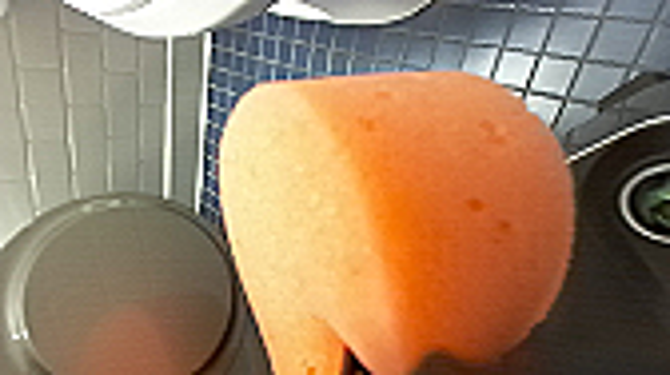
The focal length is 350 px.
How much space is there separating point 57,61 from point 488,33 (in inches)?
33.41

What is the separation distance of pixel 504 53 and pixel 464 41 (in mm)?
63

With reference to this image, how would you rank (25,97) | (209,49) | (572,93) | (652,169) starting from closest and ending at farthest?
(652,169)
(572,93)
(25,97)
(209,49)

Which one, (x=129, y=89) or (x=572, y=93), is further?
(x=129, y=89)

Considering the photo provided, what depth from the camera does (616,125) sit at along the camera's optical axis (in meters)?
0.262

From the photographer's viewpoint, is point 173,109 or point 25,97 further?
point 173,109

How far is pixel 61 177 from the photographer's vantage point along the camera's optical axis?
2.713 ft

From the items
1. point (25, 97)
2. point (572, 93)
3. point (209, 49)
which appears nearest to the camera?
point (572, 93)

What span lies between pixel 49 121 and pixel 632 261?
1004 mm

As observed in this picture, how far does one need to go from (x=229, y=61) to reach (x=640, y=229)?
90.1 cm

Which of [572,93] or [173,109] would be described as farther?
[173,109]

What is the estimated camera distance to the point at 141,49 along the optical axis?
864mm

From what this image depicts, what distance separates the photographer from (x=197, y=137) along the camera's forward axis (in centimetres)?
105.0

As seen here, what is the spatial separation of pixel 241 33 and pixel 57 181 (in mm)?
564

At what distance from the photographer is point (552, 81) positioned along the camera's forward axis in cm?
47.0

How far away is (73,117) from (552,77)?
95.0 centimetres

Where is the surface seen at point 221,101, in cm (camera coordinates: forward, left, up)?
(96.8, 29.0, 24.7)

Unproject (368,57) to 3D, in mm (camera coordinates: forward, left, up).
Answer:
(641, -80, 245)

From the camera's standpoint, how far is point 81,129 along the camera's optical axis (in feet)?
2.703

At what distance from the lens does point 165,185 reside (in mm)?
1040

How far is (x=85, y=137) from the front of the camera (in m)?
0.835

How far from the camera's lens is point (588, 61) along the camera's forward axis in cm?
44.1

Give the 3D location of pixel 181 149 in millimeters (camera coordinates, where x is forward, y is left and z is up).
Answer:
(1028, 426, 121)
